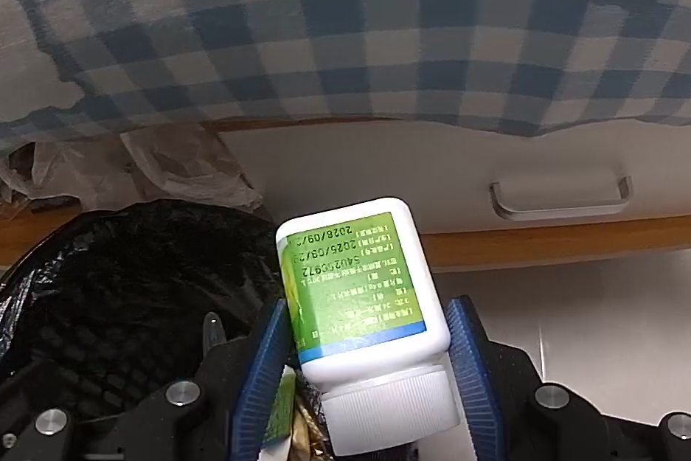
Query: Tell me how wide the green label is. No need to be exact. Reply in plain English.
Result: 33 mm, roughly.
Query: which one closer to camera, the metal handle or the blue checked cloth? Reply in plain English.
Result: Going with the blue checked cloth.
